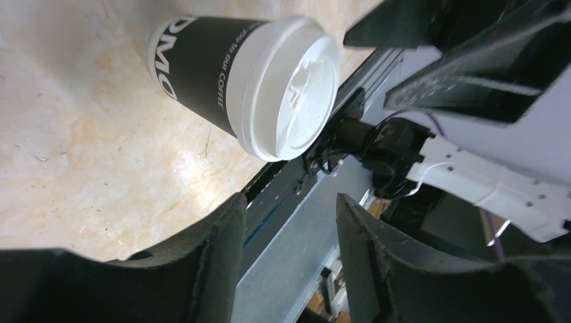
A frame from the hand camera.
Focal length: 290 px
Q: How far is the spot at pixel <397, 157> from where the picture was taken? Report lengths in centimeters. Reply in plain English.
A: Close to 42.9 centimetres.
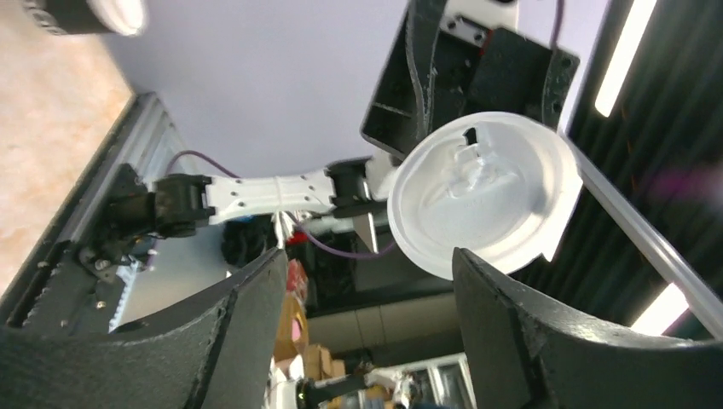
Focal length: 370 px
Q: How far is the spot at pixel <703, 109> from where the picture was taken? Report lengths in centimeters. Reply in plain English.
A: Close to 237.6 centimetres.
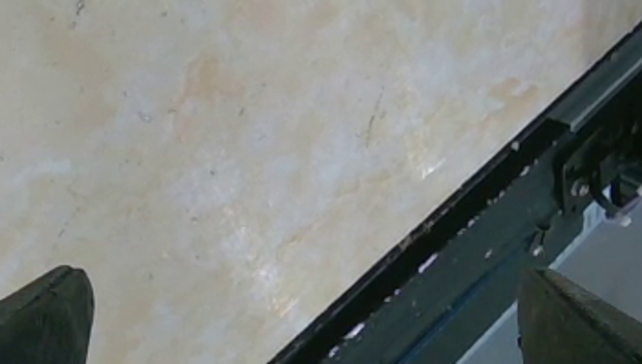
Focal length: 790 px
Q: How far is the spot at pixel <233, 33> from where the picture was taken? Report lengths in centimeters. Reply in plain English.
A: Close to 31.3 centimetres.
